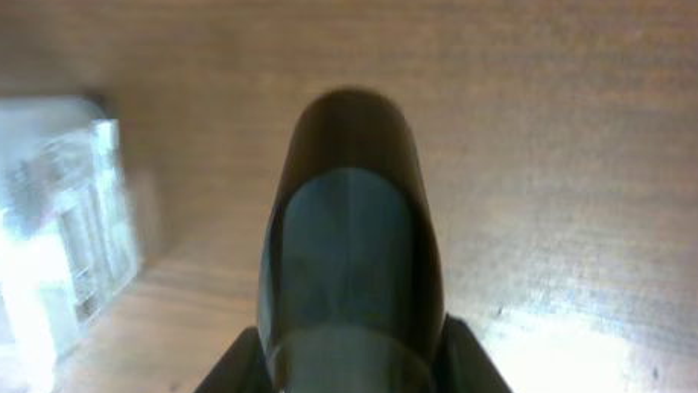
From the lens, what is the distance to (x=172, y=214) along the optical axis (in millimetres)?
281

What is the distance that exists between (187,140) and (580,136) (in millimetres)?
202

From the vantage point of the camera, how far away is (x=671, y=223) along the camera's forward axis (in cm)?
25.3

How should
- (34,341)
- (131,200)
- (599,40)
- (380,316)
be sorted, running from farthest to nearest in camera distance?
(131,200) → (599,40) → (34,341) → (380,316)

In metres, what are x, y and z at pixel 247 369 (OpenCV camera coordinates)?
(-0.016, 0.026, 0.076)

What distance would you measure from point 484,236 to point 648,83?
10.6 cm

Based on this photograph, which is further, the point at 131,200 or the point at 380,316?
the point at 131,200

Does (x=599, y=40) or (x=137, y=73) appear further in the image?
(x=137, y=73)

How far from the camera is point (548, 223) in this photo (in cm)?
26.0

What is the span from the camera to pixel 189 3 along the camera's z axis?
0.790 ft

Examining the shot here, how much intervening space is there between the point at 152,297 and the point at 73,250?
0.283 feet

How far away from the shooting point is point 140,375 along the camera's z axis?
32.5cm

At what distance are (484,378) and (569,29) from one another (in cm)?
20.2

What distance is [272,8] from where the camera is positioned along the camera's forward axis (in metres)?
0.24

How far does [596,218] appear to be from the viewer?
10.08 inches

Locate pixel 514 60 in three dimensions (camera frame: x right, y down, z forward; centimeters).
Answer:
(7.8, -6.5, 23.4)

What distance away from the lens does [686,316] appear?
26.9 centimetres

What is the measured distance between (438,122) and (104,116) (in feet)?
0.59

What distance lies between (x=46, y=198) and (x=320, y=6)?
0.498 ft

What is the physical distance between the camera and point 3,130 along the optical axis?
192 millimetres

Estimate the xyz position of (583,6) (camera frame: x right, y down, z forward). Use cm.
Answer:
(10.6, -8.6, 22.4)

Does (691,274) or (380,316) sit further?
(691,274)

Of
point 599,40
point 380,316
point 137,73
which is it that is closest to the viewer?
point 380,316
